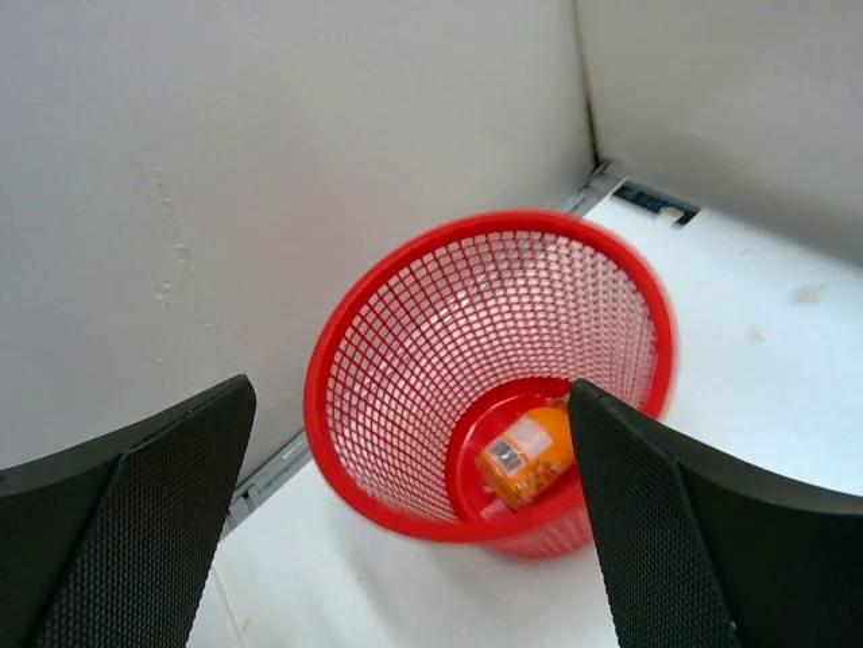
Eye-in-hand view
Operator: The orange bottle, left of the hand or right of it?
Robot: Right, no doubt.
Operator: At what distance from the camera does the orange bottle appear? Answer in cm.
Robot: Its depth is about 46.1cm.
